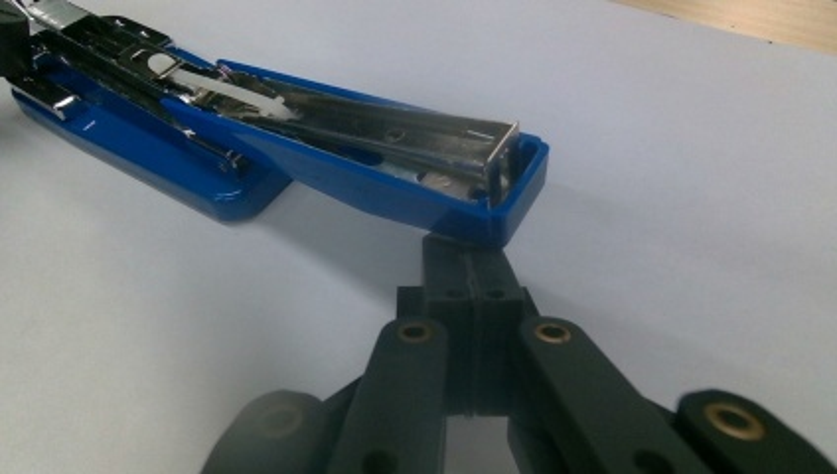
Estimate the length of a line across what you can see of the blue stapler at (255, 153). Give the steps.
Actual span ≈ 4.7 cm
Opposite edges: (238, 218), (277, 73)
Apparent span = √((277 - 238)² + (218 - 73)²) = 150 px
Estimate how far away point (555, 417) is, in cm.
5.5
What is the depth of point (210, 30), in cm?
20.8
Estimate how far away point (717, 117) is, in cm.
16.0
